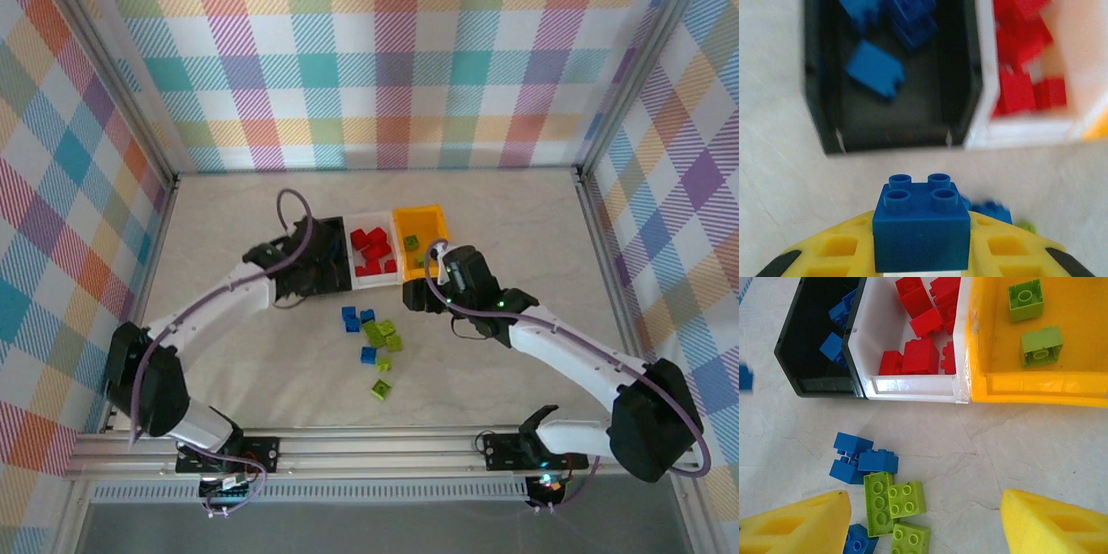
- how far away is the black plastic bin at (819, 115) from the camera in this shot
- 6.0 inches
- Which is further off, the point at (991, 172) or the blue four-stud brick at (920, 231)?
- the point at (991, 172)
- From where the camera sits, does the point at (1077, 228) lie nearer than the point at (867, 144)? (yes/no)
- no
